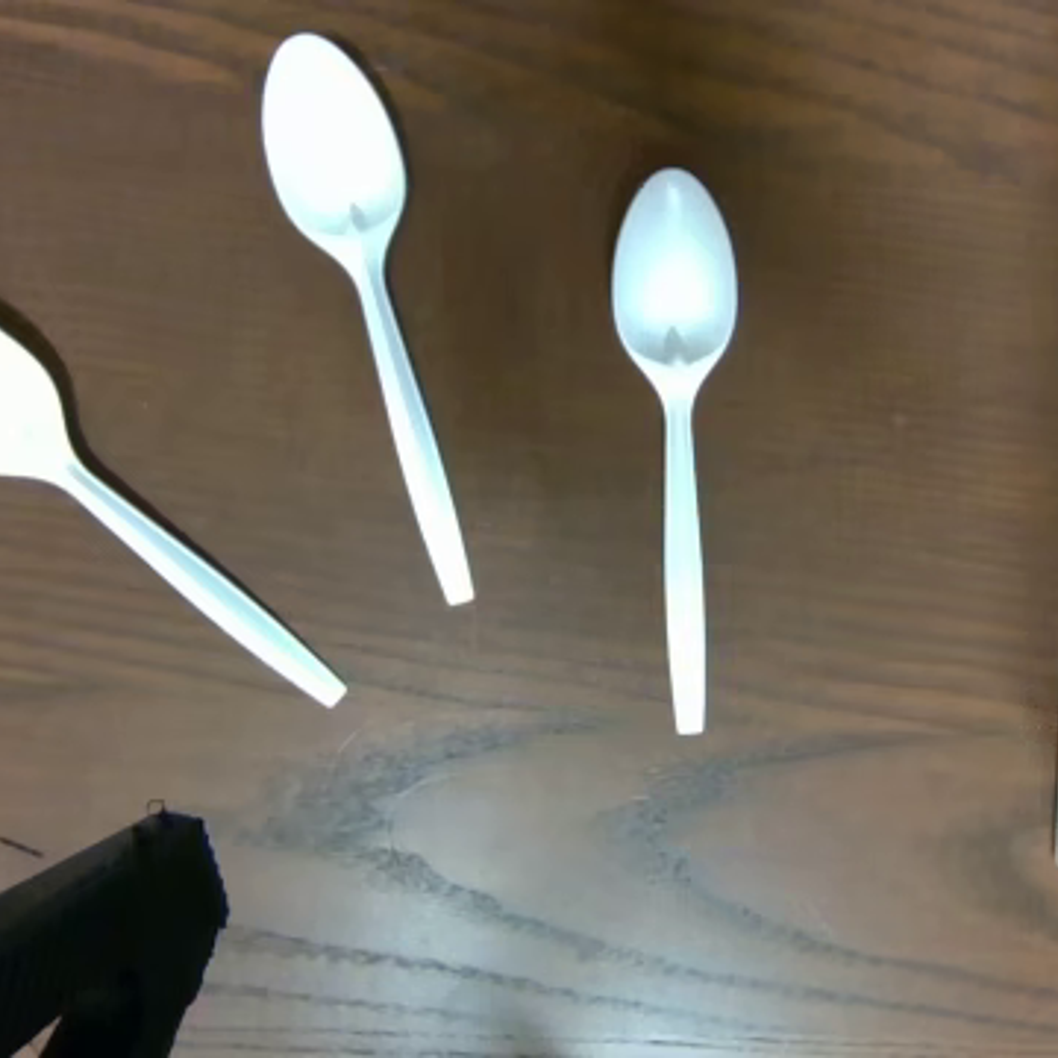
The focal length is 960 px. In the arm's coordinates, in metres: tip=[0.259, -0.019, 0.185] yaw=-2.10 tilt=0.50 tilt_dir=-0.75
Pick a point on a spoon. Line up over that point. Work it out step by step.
Spoon: pixel (674, 268)
Where the gripper would land: (570, 663)
Offset right in the picture ≈ 0.029 m
Offset up in the picture ≈ 0.118 m
Picture right, in the arm's axes = (cos(yaw), sin(yaw)) = (cos(-2.10), sin(-2.10)) = (-0.505, -0.863)
Picture up, in the arm's axes = (-sin(yaw), cos(yaw)) = (0.863, -0.505)
Move = offset right × picture right + offset up × picture up = 0.029 × (-0.505, -0.863) + 0.118 × (0.863, -0.505) = (0.087, -0.085) m
New position = tip + move = (0.259, -0.019) + (0.087, -0.085) = (0.346, -0.104) m
Distance to move = √(0.087² + (-0.085)²) = 0.122 m
Lined up already (within 0.02 m)? 0.122 ≥ 0.02, so no
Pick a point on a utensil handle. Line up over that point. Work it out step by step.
Utensil handle: pixel (216, 598)
Where the gripper would land: (570, 663)
Offset right in the picture ≈ -0.104 m
Offset up in the picture ≈ 0.020 m
Picture right, in the arm's axes = (cos(yaw), sin(yaw)) = (cos(-2.10), sin(-2.10)) = (-0.505, -0.863)
Picture up, in the arm's axes = (-sin(yaw), cos(yaw)) = (0.863, -0.505)
Move = offset right × picture right + offset up × picture up = -0.104 × (-0.505, -0.863) + 0.020 × (0.863, -0.505) = (0.070, 0.080) m
New position = tip + move = (0.259, -0.019) + (0.070, 0.080) = (0.329, 0.061) m
Distance to move = √(0.070² + 0.080²) = 0.106 m
Lined up already (within 0.02 m)? 0.106 ≥ 0.02, so no
